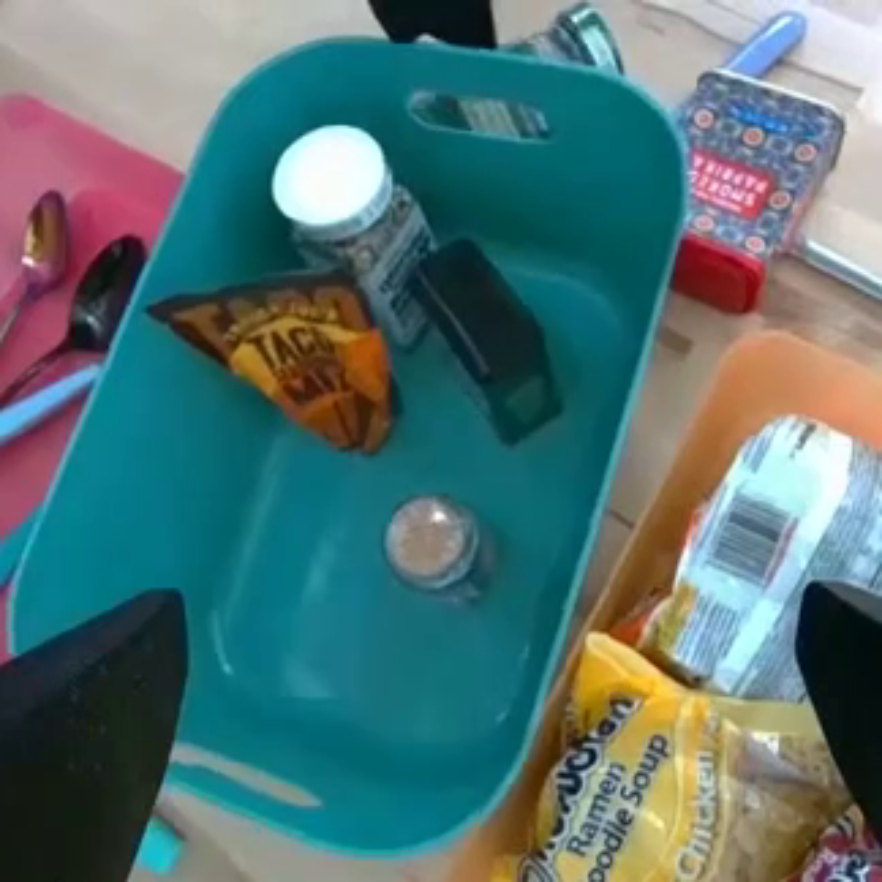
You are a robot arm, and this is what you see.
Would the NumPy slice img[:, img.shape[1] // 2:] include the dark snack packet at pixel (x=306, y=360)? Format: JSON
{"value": "no"}
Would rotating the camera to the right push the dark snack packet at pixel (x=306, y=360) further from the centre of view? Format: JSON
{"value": "yes"}
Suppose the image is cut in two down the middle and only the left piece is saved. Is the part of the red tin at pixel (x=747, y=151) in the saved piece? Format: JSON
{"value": "no"}
